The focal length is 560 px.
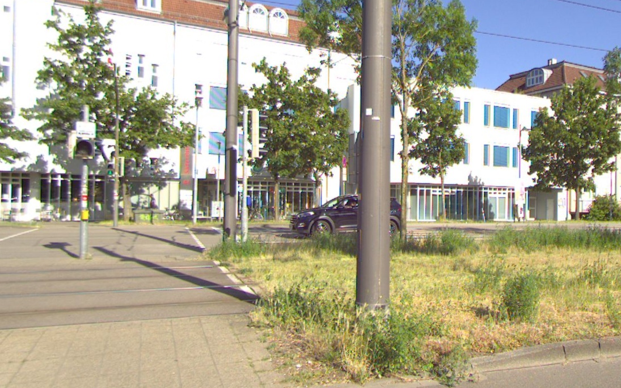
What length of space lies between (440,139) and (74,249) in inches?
976

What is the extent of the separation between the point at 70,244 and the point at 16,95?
2456cm

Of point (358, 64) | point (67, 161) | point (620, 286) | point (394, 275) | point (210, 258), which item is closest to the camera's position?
point (358, 64)

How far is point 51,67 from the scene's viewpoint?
35207 millimetres

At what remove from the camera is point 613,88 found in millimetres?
18498

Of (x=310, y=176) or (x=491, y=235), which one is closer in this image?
(x=491, y=235)

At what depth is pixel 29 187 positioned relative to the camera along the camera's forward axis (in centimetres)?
3848

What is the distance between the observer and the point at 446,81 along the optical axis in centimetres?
1581

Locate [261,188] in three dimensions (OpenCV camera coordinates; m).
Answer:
(-4.24, -0.49, 50.86)

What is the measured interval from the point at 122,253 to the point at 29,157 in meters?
26.5

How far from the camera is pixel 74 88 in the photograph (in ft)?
112

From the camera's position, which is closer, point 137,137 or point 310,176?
point 137,137

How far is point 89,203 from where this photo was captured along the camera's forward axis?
39976 mm

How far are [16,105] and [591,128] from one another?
36453 mm

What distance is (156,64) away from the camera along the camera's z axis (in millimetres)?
41529

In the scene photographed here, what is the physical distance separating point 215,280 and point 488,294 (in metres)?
4.36

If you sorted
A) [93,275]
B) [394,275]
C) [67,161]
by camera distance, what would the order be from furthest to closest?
[67,161], [93,275], [394,275]

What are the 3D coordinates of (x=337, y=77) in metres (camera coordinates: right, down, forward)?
(2.42, -9.36, 47.13)

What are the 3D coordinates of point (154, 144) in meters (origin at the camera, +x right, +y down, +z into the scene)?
(-8.96, -2.78, 34.24)

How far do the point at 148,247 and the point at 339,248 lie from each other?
18.5 ft

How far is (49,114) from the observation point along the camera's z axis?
34355 mm

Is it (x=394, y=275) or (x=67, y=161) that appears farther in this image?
(x=67, y=161)

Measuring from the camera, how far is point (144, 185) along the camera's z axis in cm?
4111
